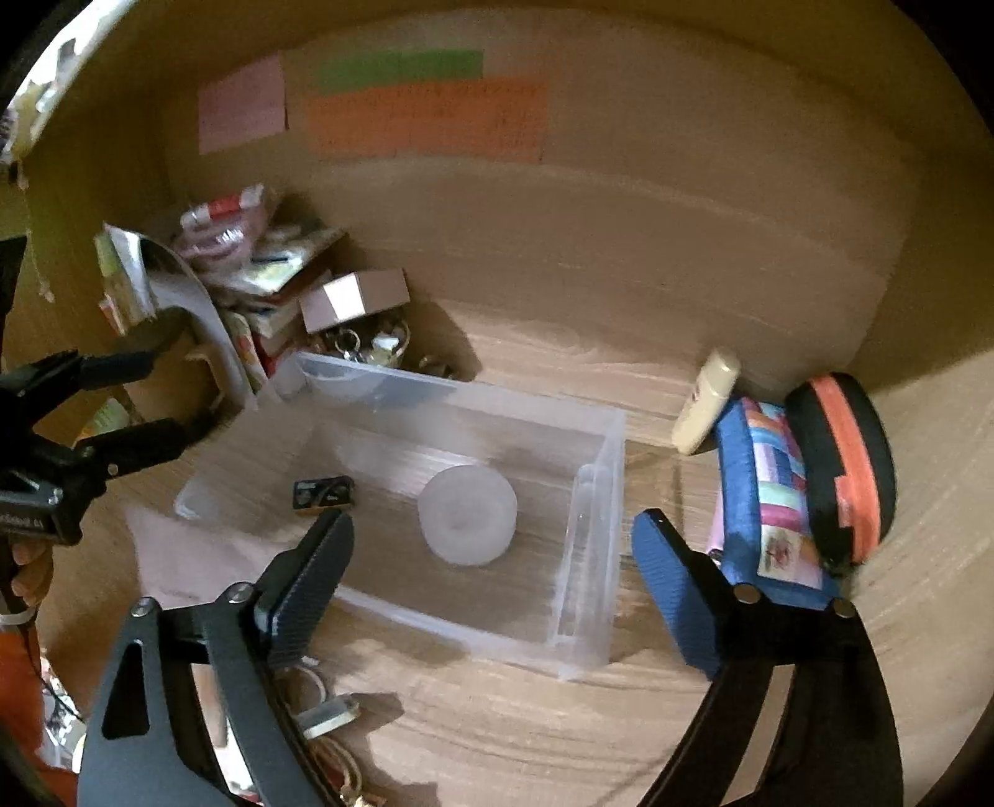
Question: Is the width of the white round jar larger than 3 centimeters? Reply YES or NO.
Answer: YES

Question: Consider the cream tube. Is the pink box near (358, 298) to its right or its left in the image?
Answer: Left

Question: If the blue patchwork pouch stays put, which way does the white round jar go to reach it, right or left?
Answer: Right

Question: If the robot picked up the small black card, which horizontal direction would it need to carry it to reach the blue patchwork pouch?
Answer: Right

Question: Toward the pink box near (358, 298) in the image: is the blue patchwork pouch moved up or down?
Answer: Up

